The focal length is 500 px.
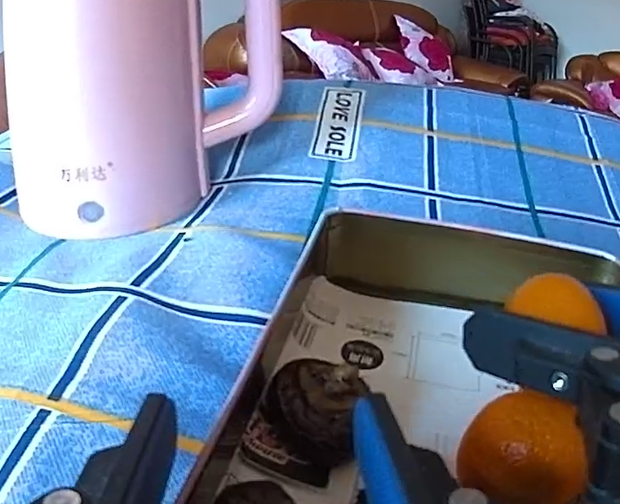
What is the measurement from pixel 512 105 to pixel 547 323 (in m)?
0.374

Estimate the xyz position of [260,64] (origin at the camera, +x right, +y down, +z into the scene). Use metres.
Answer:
(-0.031, -0.126, 0.318)

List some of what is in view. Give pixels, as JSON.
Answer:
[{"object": "tin tray", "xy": [285, 314]}]

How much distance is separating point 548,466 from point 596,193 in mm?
310

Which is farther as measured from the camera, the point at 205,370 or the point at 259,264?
the point at 259,264

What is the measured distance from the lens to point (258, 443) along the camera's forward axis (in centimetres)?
15.8

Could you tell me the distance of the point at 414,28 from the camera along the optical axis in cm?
296.6

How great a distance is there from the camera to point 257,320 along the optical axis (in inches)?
9.04

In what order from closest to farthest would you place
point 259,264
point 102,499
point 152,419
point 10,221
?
point 102,499 < point 152,419 < point 259,264 < point 10,221

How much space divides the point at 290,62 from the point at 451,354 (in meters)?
2.279

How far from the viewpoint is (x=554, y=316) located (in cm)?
13.3

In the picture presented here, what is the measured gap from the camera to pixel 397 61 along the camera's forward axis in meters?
2.512

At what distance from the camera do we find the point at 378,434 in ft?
0.320

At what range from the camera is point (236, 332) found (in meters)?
0.222

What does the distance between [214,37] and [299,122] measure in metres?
2.252

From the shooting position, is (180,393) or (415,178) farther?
(415,178)

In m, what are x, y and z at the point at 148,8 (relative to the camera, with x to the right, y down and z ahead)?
(-0.091, -0.144, 0.257)

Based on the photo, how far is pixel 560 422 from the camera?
12.9 cm
